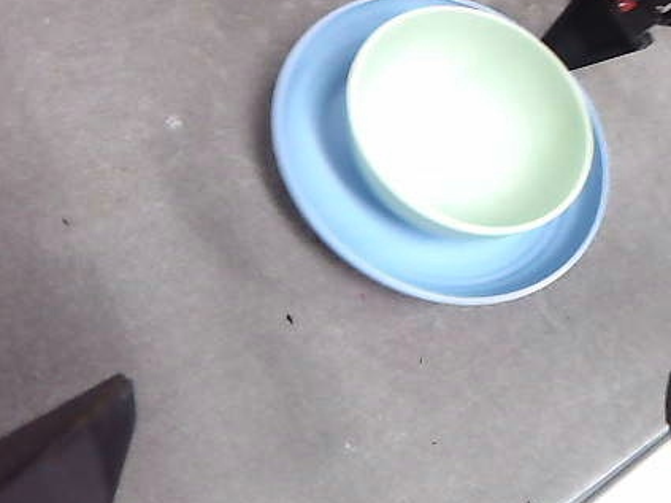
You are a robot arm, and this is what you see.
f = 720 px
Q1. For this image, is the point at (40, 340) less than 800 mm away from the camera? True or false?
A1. True.

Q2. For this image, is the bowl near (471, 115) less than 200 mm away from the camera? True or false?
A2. False.

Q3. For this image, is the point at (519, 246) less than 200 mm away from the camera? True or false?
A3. False.

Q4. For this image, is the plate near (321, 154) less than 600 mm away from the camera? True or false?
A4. True.

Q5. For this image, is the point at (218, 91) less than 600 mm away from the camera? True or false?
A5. True.

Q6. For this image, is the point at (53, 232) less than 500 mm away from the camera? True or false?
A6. True.

